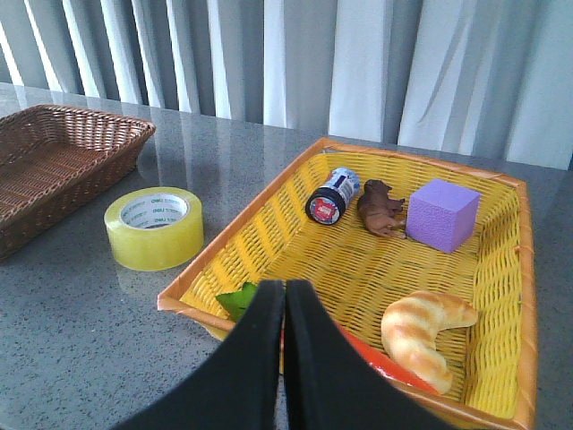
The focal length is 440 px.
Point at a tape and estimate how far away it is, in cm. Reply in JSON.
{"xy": [156, 241], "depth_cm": 50.2}
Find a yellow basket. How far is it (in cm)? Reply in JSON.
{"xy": [359, 270], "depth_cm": 51.1}
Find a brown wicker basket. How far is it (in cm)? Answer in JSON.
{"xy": [64, 154], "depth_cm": 73.4}
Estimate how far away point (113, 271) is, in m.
0.512
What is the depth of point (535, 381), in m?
0.312
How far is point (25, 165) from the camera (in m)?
0.700
